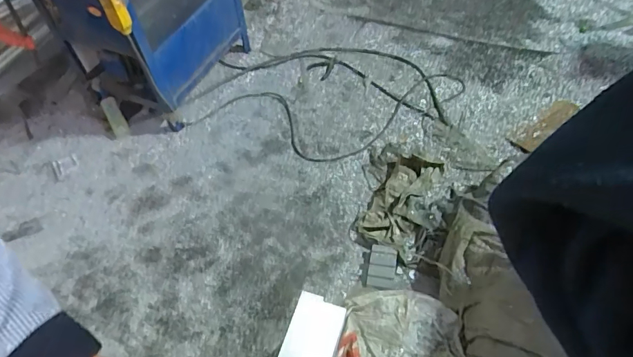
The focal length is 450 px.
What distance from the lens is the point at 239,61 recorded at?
5.756 ft

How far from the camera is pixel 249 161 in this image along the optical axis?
150.1cm

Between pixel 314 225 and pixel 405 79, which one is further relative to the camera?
pixel 405 79

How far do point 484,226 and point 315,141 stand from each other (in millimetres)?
639

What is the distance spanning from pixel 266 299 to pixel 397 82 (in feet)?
3.002

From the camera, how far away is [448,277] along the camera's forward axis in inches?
44.92

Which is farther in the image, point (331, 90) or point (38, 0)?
point (331, 90)

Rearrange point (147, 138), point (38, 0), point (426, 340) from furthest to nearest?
point (147, 138), point (38, 0), point (426, 340)

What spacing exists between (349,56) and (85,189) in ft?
3.445

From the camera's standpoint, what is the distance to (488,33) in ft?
5.855

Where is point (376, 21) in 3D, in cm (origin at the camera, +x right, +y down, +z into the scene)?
(24.6, -64.4, 184.6)

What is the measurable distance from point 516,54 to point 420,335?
120.1 cm

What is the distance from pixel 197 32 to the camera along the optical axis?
141.1 cm

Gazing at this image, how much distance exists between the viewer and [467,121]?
152.4 centimetres

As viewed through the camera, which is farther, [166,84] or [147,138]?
[147,138]

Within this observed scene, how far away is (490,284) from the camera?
1.034 meters

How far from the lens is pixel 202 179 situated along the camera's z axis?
1.448 meters

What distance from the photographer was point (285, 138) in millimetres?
1546

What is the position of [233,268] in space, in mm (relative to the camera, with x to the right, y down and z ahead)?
(-234, 253, 1270)

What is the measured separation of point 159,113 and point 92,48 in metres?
0.291

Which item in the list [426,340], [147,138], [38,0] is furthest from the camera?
[147,138]

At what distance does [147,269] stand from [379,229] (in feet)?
2.222

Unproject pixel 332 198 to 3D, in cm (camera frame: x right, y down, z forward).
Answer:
(4.8, 6.3, 139.5)
